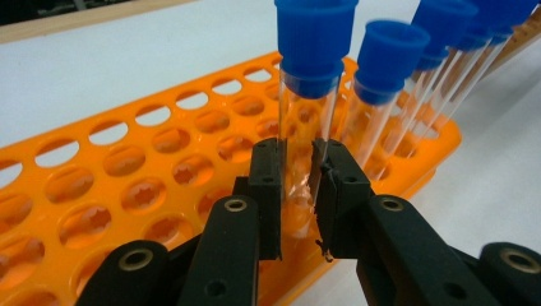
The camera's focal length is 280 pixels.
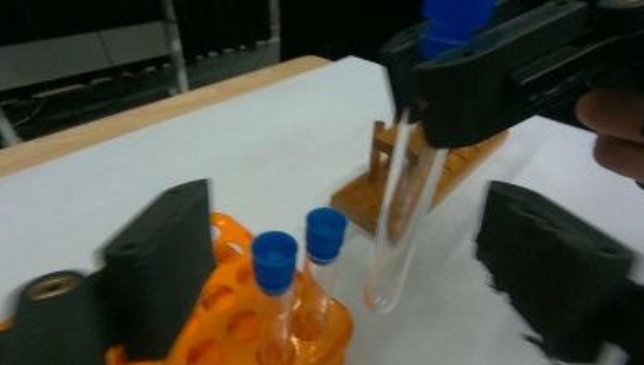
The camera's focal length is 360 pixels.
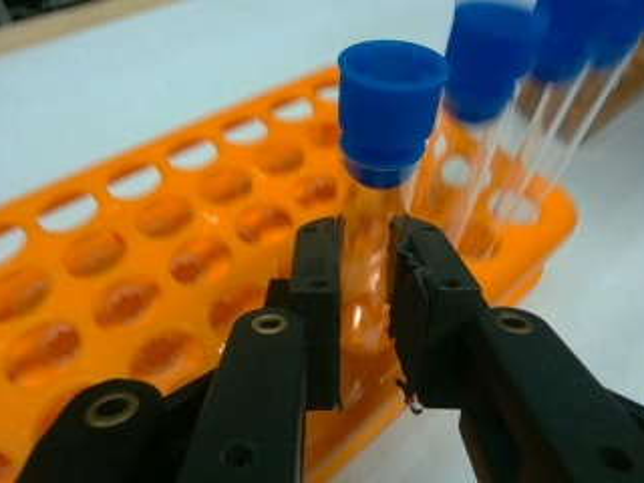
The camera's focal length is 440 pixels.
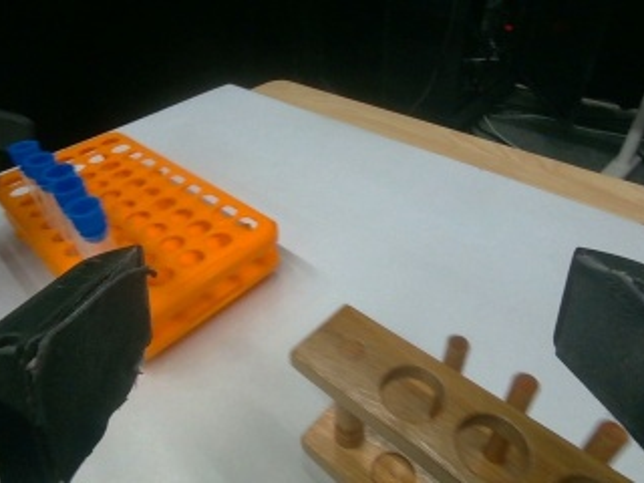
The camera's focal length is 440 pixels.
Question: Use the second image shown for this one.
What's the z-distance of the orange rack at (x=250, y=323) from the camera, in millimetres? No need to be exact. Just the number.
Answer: 179

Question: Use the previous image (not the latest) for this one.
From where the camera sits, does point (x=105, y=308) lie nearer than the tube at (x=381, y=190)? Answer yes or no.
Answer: No.

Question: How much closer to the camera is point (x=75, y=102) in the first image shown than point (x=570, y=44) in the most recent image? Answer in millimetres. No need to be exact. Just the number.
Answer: 1323

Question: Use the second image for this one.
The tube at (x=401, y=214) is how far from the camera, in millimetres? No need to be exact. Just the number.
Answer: 110

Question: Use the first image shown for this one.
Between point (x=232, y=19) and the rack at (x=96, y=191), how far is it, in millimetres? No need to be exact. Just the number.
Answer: 282

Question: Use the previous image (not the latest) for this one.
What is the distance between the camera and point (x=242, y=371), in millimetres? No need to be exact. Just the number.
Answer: 61

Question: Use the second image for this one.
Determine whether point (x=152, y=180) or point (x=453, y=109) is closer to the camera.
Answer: point (x=453, y=109)

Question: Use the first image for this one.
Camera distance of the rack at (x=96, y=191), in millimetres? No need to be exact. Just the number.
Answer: 113

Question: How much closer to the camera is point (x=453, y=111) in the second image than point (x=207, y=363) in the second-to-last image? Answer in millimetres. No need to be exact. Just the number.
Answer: 20

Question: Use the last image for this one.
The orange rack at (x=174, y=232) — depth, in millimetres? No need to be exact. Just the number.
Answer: 295

